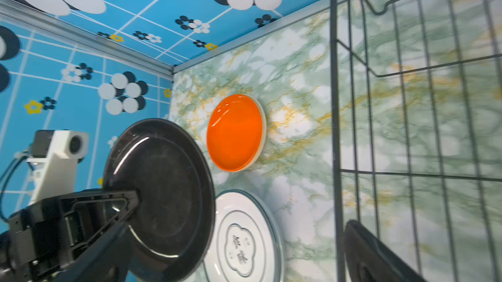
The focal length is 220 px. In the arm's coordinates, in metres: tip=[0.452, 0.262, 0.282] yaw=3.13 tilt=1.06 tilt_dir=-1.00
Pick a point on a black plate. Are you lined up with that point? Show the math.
Black plate: pixel (155, 161)
Where the gripper would land, going straight down: (382, 210)
Error right in the picture ≈ -0.159 m
Error up in the picture ≈ 0.048 m
Picture right, in the arm's axes = (cos(yaw), sin(yaw)) = (cos(3.13), sin(3.13)) = (-1.000, 0.012)
Picture up, in the arm's axes = (-sin(yaw), cos(yaw)) = (-0.012, -1.000)
Move = error right × picture right + error up × picture up = -0.159 × (-1.000, 0.012) + 0.048 × (-0.012, -1.000) = (0.158, -0.050) m
Goal = tip + move = (0.452, 0.262) + (0.158, -0.050) = (0.610, 0.212) m
Length of the move = √(0.158² + (-0.050)²) = 0.166 m
Lined up (within 0.02 m)? 0.166 ≥ 0.02, so no
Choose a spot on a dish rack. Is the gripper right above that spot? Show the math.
Dish rack: pixel (430, 80)
Where the gripper would land, going straight down: (382, 210)
Error right in the picture ≈ 0.079 m
Error up in the picture ≈ 0.143 m
Picture right, in the arm's axes = (cos(yaw), sin(yaw)) = (cos(3.13), sin(3.13)) = (-1.000, 0.012)
Picture up, in the arm's axes = (-sin(yaw), cos(yaw)) = (-0.012, -1.000)
Move = error right × picture right + error up × picture up = 0.079 × (-1.000, 0.012) + 0.143 × (-0.012, -1.000) = (-0.081, -0.142) m
Goal = tip + move = (0.452, 0.262) + (-0.081, -0.142) = (0.371, 0.120) m
Length of the move = √((-0.081)² + (-0.142)²) = 0.163 m
Lined up (within 0.02 m)? 0.163 ≥ 0.02, so no
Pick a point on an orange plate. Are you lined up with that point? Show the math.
Orange plate: pixel (235, 133)
Where the gripper would land, going straight down: (382, 210)
Error right in the picture ≈ -0.230 m
Error up in the picture ≈ 0.130 m
Picture right, in the arm's axes = (cos(yaw), sin(yaw)) = (cos(3.13), sin(3.13)) = (-1.000, 0.012)
Picture up, in the arm's axes = (-sin(yaw), cos(yaw)) = (-0.012, -1.000)
Move = error right × picture right + error up × picture up = -0.230 × (-1.000, 0.012) + 0.130 × (-0.012, -1.000) = (0.228, -0.133) m
Goal = tip + move = (0.452, 0.262) + (0.228, -0.133) = (0.680, 0.129) m
Length of the move = √(0.228² + (-0.133)²) = 0.264 m
Lined up (within 0.02 m)? 0.264 ≥ 0.02, so no
